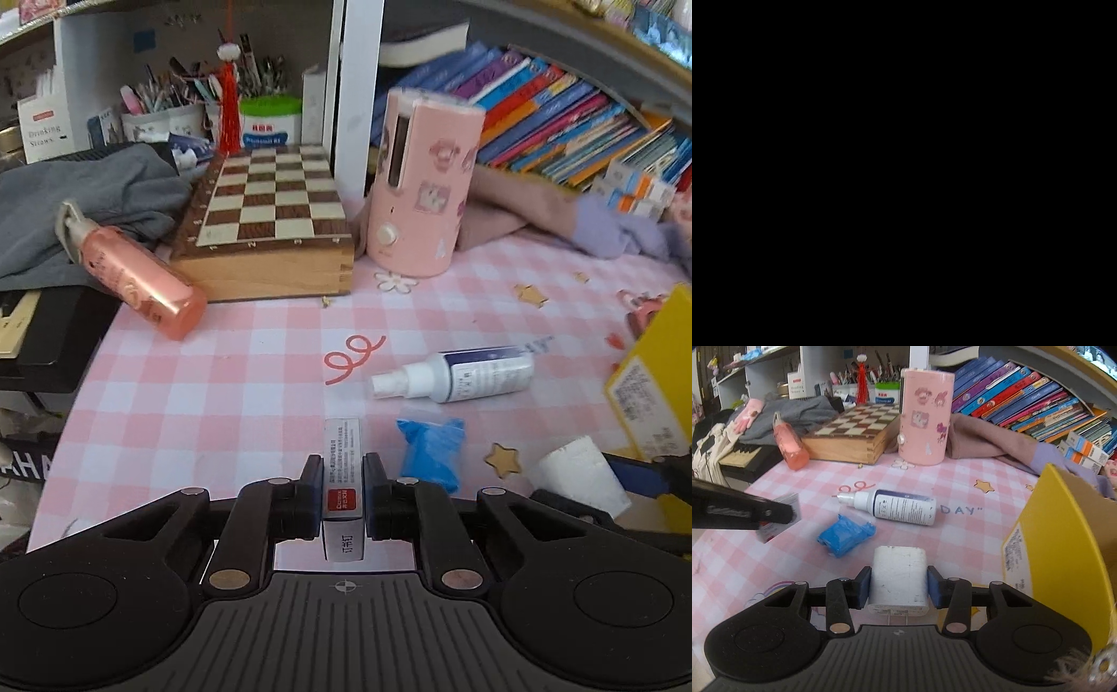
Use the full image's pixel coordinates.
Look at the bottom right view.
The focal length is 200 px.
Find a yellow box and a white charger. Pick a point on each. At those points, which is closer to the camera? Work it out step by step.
Yellow box: pixel (1064, 537), depth ≈ 9.7 cm
White charger: pixel (898, 580), depth ≈ 12.2 cm
Comparison: 9.7 < 12.2
Closer: yellow box
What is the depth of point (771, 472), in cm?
31.1
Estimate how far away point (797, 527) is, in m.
0.22
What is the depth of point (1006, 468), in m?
0.35
